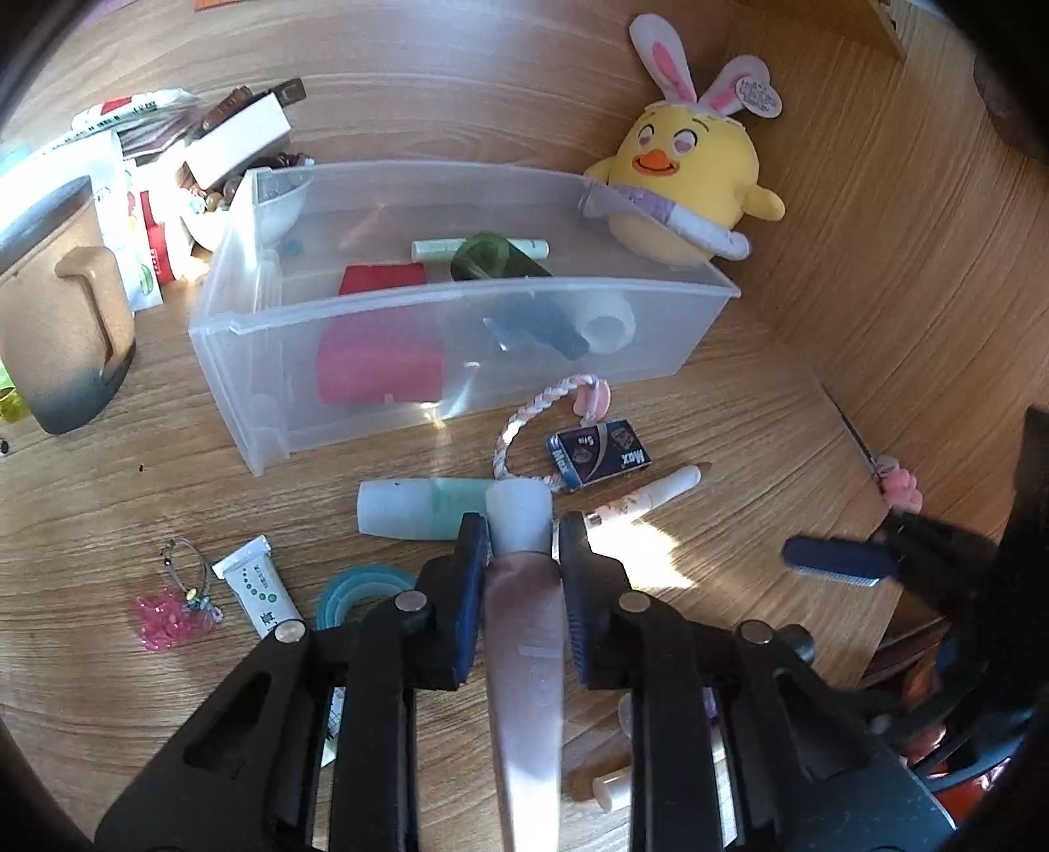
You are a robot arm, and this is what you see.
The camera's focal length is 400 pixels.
A mislabeled point sits on the white tape roll at x=606, y=324 although it was supposed to mark the small white tube at x=255, y=587. Is the mistake an offset to the left or right?
(1) left
(2) right
2
Swiping on a touchscreen showing this image from the white cap at x=519, y=518 straight over to the small white tube at x=255, y=587, would the swipe go right or left?
(1) left
(2) right
1
Seen from in front of a backlit sign showing this photo, does the yellow plush chick appear to the right or left of the mint-and-white tube at x=426, y=507?
(1) left
(2) right
2
Is more or less of the yellow plush chick found on the photo's left half than on its right half?
(1) less
(2) more
1
